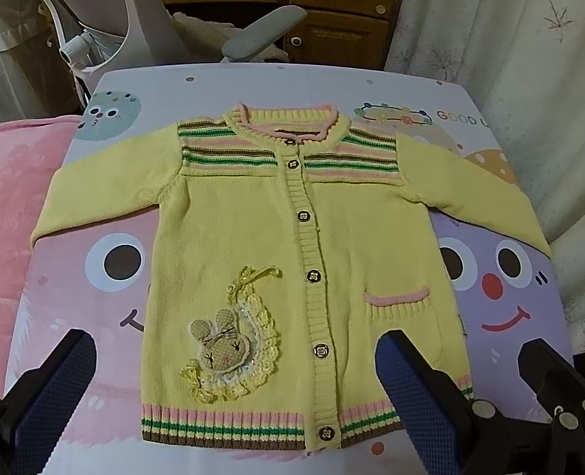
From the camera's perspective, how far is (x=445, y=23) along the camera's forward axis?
0.754m

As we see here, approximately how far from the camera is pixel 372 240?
0.376 metres

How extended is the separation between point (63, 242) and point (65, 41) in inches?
22.16

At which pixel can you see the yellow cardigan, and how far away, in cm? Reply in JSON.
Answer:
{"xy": [251, 249], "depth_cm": 35.5}

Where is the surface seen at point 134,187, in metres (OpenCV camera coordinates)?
(-0.182, -0.059, 0.376)

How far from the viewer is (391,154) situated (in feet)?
1.448

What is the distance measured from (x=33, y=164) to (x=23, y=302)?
14.55 inches

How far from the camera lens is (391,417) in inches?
11.20

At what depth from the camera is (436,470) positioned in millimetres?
70

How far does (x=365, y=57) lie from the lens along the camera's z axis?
3.581 ft

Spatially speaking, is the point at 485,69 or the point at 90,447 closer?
the point at 90,447

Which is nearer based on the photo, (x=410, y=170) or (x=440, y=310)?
(x=440, y=310)

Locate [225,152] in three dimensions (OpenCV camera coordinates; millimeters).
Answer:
(-80, -104, 415)

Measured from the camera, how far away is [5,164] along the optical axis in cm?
51.8

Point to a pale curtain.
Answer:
(547,50)

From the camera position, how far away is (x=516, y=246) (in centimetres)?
40.9

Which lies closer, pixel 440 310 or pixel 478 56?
pixel 440 310

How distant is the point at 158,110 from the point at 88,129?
0.109m

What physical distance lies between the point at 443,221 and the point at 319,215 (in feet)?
0.533
